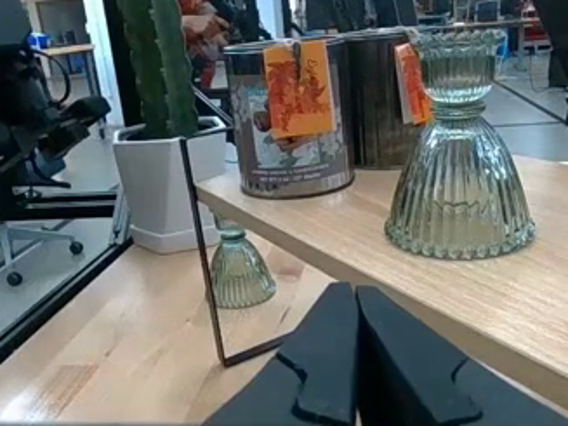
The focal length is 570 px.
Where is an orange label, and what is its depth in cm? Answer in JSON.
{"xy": [297, 75], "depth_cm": 31.4}
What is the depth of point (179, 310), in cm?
53.4
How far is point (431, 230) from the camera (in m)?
0.250
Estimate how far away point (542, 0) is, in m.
0.520
